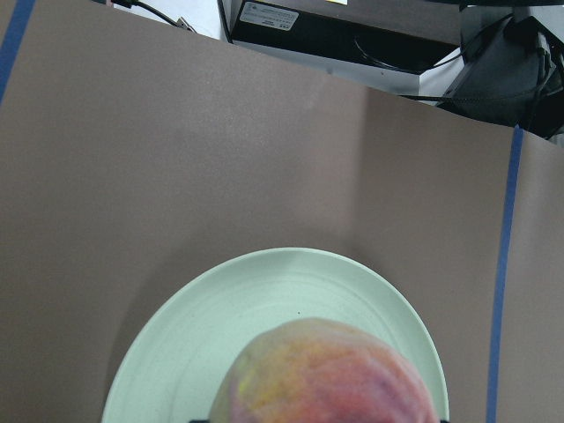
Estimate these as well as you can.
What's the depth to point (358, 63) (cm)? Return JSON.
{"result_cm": 45.7}
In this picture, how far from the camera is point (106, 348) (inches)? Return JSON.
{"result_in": 10.1}
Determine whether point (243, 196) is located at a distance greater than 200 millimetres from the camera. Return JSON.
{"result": true}
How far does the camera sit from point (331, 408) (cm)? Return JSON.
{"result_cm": 18.2}
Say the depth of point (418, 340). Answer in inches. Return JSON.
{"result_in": 11.6}
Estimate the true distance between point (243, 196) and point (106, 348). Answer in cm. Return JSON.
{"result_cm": 13.4}
